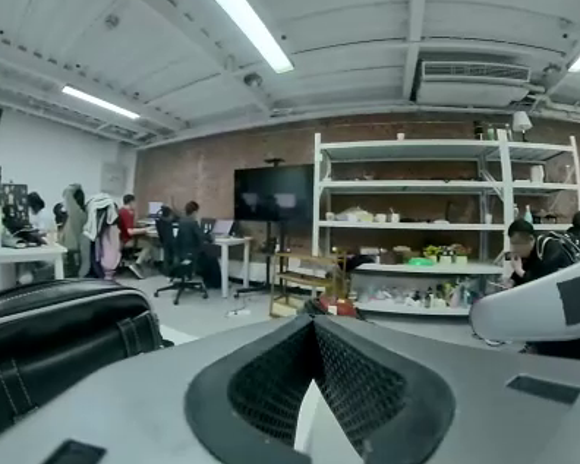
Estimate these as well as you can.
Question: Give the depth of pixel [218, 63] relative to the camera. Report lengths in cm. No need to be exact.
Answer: 195 cm

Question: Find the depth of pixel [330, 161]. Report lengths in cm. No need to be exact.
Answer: 270 cm

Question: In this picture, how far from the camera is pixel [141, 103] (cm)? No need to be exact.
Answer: 293 cm

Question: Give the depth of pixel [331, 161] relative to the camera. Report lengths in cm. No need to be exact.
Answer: 272 cm

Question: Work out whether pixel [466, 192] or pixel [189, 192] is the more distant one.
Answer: pixel [189, 192]

